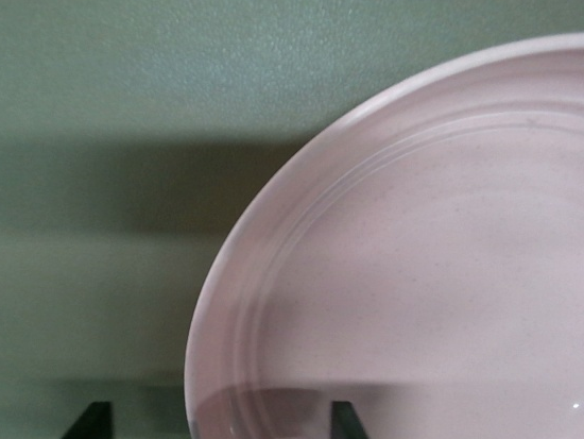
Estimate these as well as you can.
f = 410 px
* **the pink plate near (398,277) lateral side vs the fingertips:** right
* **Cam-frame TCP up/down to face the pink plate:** up
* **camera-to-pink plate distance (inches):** 5.4
